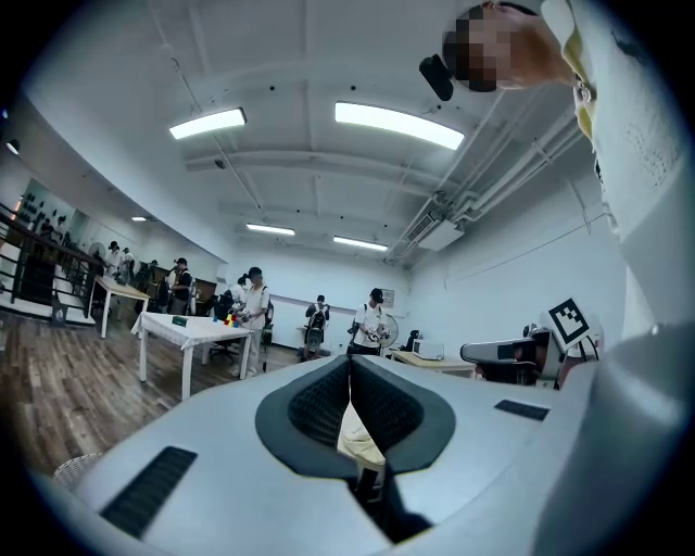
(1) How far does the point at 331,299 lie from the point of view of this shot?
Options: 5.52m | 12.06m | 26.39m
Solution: 5.52m
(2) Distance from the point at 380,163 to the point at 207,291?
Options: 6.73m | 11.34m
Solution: 6.73m
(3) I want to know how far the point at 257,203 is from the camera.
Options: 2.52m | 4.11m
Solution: 4.11m
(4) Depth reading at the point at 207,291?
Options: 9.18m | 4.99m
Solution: 4.99m
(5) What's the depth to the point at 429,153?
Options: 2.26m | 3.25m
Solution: 2.26m
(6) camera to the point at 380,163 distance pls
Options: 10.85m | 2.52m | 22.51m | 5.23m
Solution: 2.52m
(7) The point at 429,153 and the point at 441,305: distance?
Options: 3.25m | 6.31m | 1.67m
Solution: 3.25m
